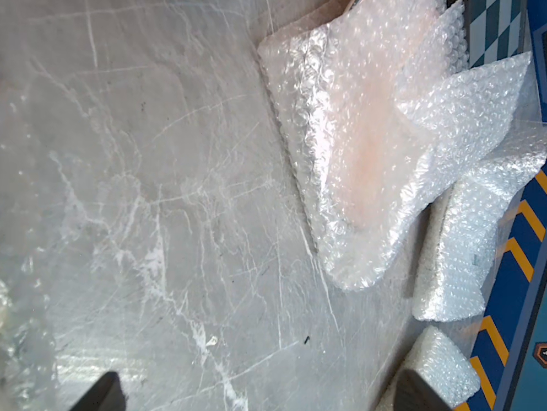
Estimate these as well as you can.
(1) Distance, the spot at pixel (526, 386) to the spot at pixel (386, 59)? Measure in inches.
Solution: 30.6
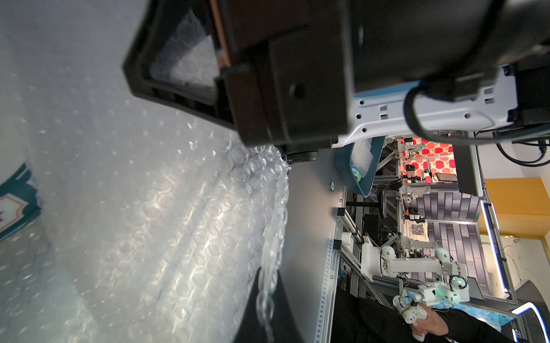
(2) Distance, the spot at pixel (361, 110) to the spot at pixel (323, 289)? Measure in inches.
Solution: 20.2
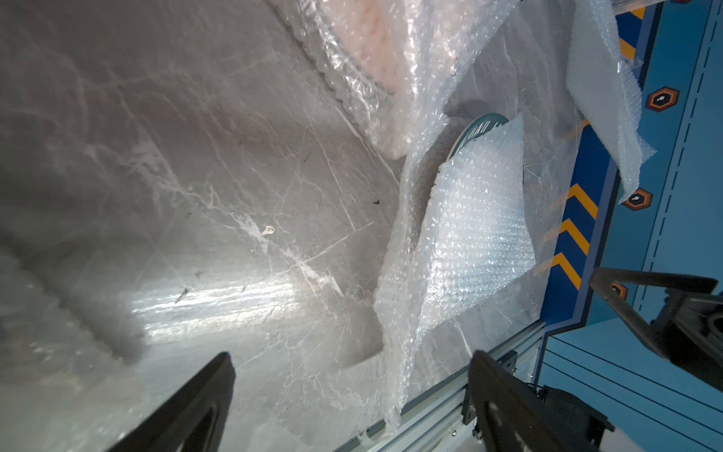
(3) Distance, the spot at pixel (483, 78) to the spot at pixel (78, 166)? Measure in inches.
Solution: 13.4
